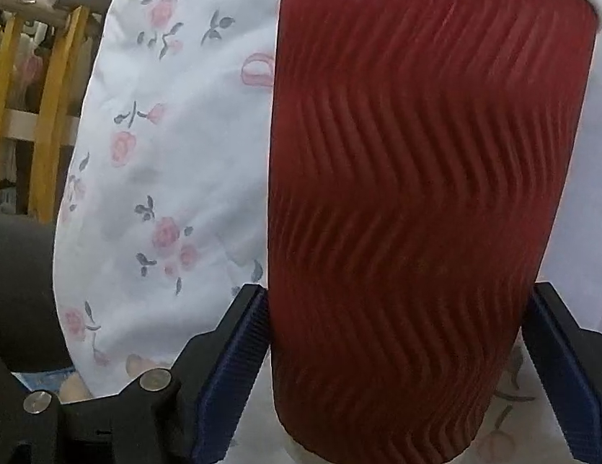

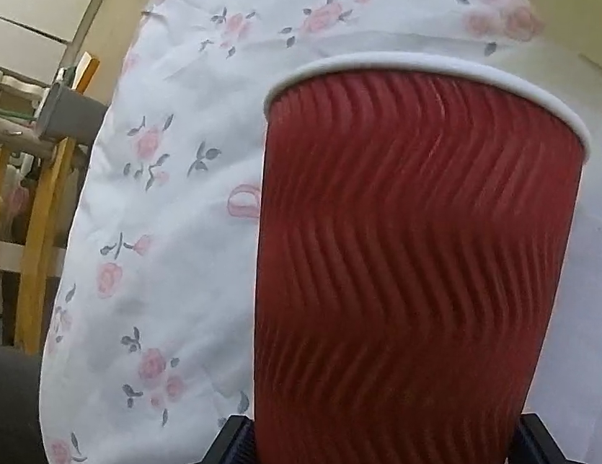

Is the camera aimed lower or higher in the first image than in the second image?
lower

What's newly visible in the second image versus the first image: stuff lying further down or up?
up

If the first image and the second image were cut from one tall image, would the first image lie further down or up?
down

